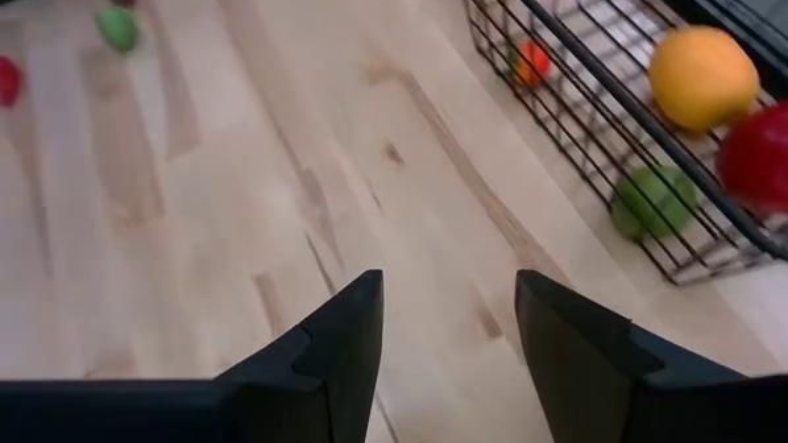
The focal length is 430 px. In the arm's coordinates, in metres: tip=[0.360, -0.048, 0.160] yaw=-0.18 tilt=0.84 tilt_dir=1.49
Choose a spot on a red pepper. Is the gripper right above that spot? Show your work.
Red pepper: at (780, 154)
Going straight down, the gripper lands at: (467, 376)
Error right in the picture ≈ 0.184 m
Error up in the picture ≈ 0.108 m
Picture right, in the arm's axes = (cos(yaw), sin(yaw)) = (cos(-0.18), sin(-0.18)) = (0.984, -0.179)
Picture up, in the arm's axes = (-sin(yaw), cos(yaw)) = (0.179, 0.984)
Move = error right × picture right + error up × picture up = 0.184 × (0.984, -0.179) + 0.108 × (0.179, 0.984) = (0.200, 0.073) m
Target = tip + move = (0.360, -0.048) + (0.200, 0.073) = (0.560, 0.025) m
Distance to move = √(0.200² + 0.073²) = 0.213 m
Lined up (within 0.02 m)? 0.213 ≥ 0.02, so no
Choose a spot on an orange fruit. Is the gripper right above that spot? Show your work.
Orange fruit: at (704, 75)
Going straight down, the gripper lands at: (467, 376)
Error right in the picture ≈ 0.164 m
Error up in the picture ≈ 0.176 m
Picture right, in the arm's axes = (cos(yaw), sin(yaw)) = (cos(-0.18), sin(-0.18)) = (0.984, -0.179)
Picture up, in the arm's axes = (-sin(yaw), cos(yaw)) = (0.179, 0.984)
Move = error right × picture right + error up × picture up = 0.164 × (0.984, -0.179) + 0.176 × (0.179, 0.984) = (0.193, 0.144) m
Target = tip + move = (0.360, -0.048) + (0.193, 0.144) = (0.553, 0.096) m
Distance to move = √(0.193² + 0.144²) = 0.241 m
Lined up (within 0.02 m)? 0.241 ≥ 0.02, so no
